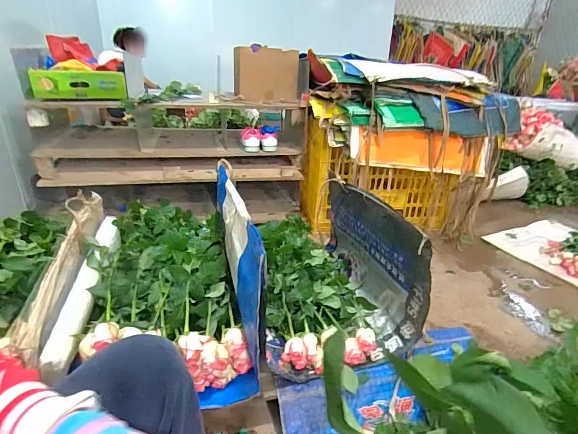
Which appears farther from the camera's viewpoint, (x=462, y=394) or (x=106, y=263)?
(x=106, y=263)

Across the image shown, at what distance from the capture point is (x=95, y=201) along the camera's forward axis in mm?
1059

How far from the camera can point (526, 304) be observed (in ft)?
4.42

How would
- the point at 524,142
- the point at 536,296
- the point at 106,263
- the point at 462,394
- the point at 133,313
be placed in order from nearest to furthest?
1. the point at 462,394
2. the point at 133,313
3. the point at 106,263
4. the point at 536,296
5. the point at 524,142

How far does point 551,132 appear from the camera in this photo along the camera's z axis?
7.391 feet

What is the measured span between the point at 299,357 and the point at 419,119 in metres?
1.05

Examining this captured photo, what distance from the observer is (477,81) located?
59.45 inches

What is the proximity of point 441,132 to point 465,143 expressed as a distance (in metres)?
0.13

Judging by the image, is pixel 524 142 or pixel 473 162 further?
pixel 524 142

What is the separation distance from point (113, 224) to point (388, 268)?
851mm

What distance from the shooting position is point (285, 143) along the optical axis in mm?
1873

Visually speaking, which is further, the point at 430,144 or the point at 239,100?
the point at 239,100

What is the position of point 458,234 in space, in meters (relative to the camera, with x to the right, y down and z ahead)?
(0.904, 0.095, 1.873)

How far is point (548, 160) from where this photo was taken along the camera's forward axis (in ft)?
7.82

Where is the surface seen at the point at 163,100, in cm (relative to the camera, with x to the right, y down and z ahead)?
(-57.3, -53.2, 161.0)

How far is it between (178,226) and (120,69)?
83.6 centimetres

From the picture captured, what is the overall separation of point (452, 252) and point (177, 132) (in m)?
1.67

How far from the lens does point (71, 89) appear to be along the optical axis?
4.821 feet

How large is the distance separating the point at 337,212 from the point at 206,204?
79.7cm

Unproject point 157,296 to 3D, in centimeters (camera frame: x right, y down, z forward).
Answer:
(-32.6, 19.8, 87.5)

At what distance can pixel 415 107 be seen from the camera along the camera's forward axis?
1428mm

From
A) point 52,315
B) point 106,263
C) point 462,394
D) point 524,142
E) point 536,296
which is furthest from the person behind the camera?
point 524,142

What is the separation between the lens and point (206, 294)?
0.91 metres
